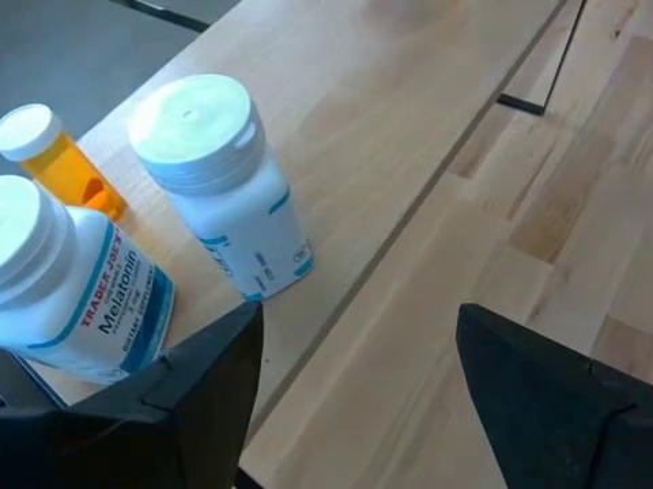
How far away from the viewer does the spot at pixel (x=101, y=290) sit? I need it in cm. 14.5
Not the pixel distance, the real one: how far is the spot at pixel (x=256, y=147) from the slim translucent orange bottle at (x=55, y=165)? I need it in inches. 4.3
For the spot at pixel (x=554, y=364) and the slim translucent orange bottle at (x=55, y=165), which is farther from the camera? slim translucent orange bottle at (x=55, y=165)
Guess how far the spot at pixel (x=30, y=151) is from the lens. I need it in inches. 7.1
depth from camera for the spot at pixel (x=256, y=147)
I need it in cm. 13.6
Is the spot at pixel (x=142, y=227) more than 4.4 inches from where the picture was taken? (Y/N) Y
